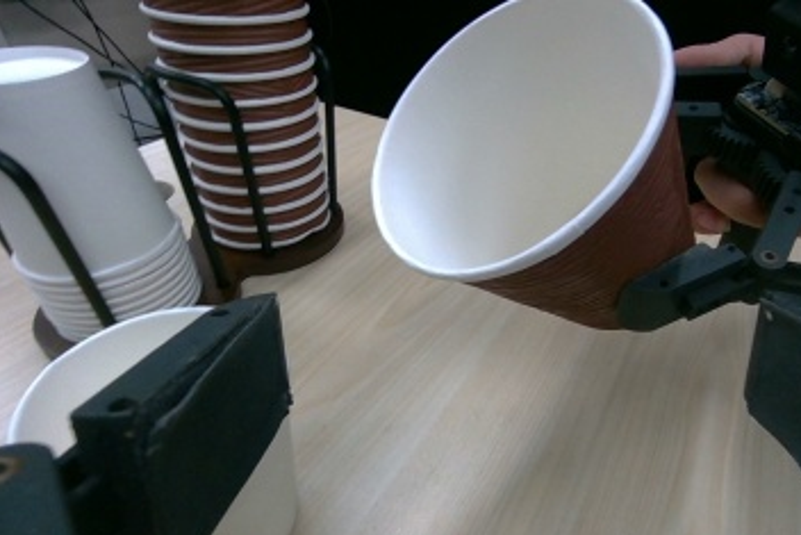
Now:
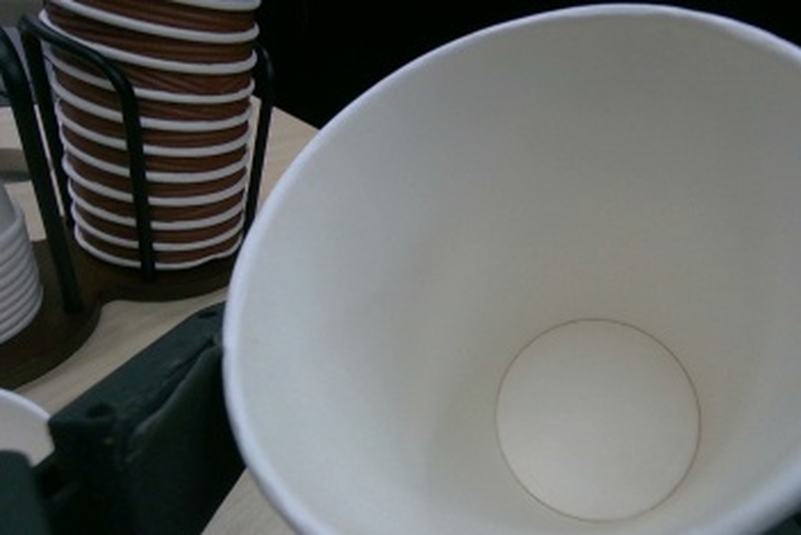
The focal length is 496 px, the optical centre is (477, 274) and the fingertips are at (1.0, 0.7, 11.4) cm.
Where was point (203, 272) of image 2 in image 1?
[308, 243]
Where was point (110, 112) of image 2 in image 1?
[220, 125]
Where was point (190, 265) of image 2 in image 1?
[296, 240]
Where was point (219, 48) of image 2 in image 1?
[287, 54]
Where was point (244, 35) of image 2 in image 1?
[302, 39]
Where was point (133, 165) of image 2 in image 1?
[244, 165]
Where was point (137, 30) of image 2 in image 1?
[227, 54]
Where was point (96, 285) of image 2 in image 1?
[235, 266]
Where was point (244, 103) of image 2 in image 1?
[312, 97]
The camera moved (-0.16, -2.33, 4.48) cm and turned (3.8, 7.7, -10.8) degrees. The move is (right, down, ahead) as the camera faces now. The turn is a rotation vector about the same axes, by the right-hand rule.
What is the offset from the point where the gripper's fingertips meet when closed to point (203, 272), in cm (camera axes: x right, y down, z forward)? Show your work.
Same point in image 1: (308, 243)
Lens distortion: small
With the camera's turn undone = (308, 243) rotated by (-3.8, -7.7, 10.8) degrees = (237, 236)
Parallax in y = 236 - 272 = -36 px
Pixels from centre = 236 - 274 = -38 px
Depth = (focal length * move down - pixels from centre * move ahead) / parallax = (496 * (-2.33) - (-38) * 4.48) / (-36) = (-1155.68 - (-170.24)) / (-36) = -985.44 / (-36) = 27.4 cm
Right of the camera = (x - centre x) * depth / focal length = (203 - 477) * 27.4 / 496 = -15.1 cm
Down from the camera = (y - centre y) * depth / focal length = (272 - 274) * 27.4 / 496 = -0.1 cm
From the fingertips = (right, down, depth) - fingertips = (-15.1, -0.1, 27.4) - (1.0, 0.7, 11.4) = (-16.1, -0.8, 16.0) cm
Between the fingers? no
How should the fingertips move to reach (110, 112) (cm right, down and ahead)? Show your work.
Same point in image 1: (220, 125)
Lens distortion: small
With the camera's turn undone = (220, 125) rotated by (-3.8, -7.7, 10.8) degrees = (168, 96)
Parallax in x = 168 - 110 = 58 px
Pixels from centre = 168 - 477 = -309 px
Depth = (focal length * move right - pixels from centre * move ahead) / parallax = (496 * (-0.16) - (-309) * 4.48) / 58 = (-79.36 - (-1384.32)) / 58 = 1304.96 / 58 = 22.5 cm
Right of the camera: about -16.9 cm
Down from the camera: about -7.4 cm
From the fingertips = (right, down, depth) - fingertips = (-16.9, -7.4, 22.5) - (1.0, 0.7, 11.4) = (-17.9, -8.1, 11.1) cm
Between the fingers? no
